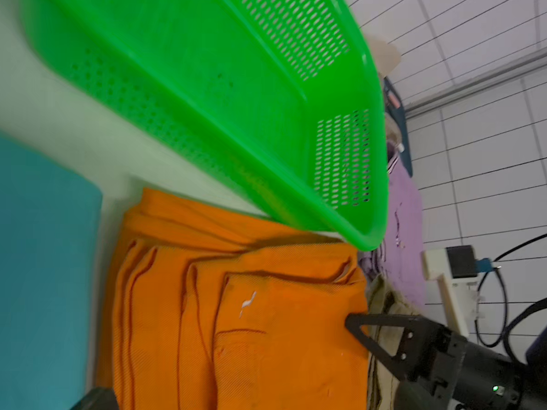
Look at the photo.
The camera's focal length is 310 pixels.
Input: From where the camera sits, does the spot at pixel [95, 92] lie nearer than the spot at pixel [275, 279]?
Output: yes
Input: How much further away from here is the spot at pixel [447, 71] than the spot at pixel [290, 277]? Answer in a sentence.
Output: Subtracting the depth of the spot at pixel [290, 277] from that of the spot at pixel [447, 71] gives 0.492 m.
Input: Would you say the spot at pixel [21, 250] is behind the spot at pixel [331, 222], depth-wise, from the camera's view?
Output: no
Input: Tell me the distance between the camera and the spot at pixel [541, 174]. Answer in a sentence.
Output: From the viewpoint of this photo, the spot at pixel [541, 174] is 0.727 m away.
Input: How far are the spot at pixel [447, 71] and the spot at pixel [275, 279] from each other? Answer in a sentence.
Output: distance from the spot at pixel [447, 71] to the spot at pixel [275, 279] is roughly 0.752 m
